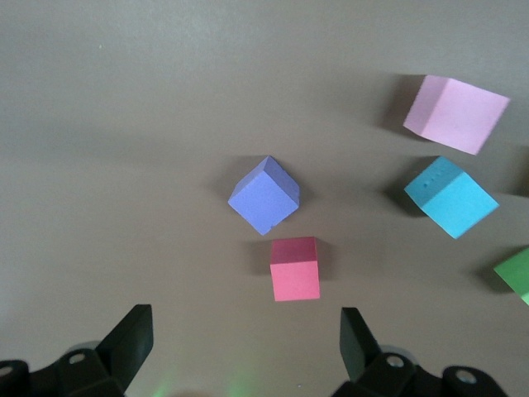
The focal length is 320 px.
If the picture were mirrored vertically, on which side of the purple block located at [455, 113] would the pinkish-red block located at [294, 255] show up, left or right?
a: right
b: left
Answer: b
If a scanner read the photo column by column starting from the right, which would it reach first: the purple block located at [455, 113] or the pinkish-red block located at [294, 255]?
a: the purple block
b: the pinkish-red block
Answer: a
